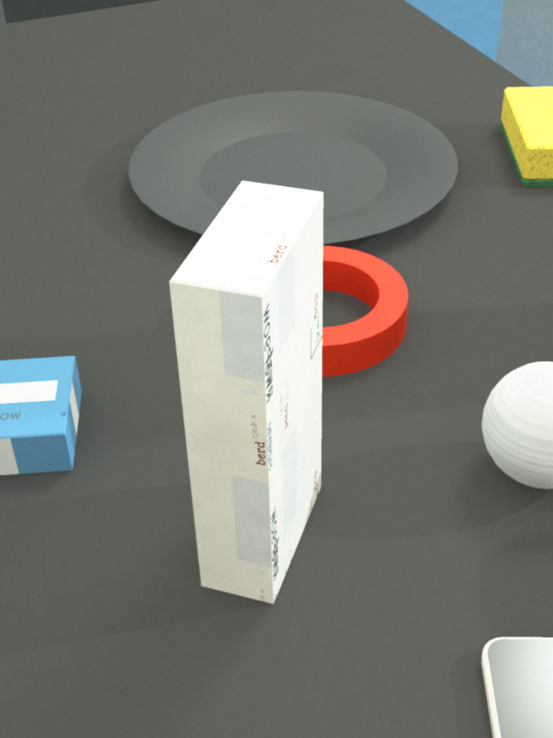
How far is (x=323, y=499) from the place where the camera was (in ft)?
1.777

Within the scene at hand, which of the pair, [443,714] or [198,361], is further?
[443,714]

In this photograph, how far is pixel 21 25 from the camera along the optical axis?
3.627ft

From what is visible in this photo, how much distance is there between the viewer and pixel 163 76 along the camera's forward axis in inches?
38.95

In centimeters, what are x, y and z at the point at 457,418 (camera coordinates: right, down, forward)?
(10.6, 2.9, 59.0)

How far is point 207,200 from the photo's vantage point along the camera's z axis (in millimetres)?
785

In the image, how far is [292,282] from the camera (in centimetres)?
41.4

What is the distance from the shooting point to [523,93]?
0.855m

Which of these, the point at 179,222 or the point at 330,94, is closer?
the point at 179,222

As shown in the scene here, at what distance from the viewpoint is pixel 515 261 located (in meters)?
0.718

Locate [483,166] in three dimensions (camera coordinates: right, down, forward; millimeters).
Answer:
(170, -165, 829)

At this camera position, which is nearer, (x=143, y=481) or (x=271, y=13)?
(x=143, y=481)

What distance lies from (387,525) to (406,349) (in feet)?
0.493

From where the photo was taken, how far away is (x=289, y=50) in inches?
40.65

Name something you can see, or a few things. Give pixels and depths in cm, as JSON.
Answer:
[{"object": "box", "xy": [253, 383], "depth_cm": 40.3}]

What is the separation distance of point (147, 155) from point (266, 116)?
4.89 inches

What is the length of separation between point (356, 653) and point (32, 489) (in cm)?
20.2

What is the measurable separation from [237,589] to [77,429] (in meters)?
0.156
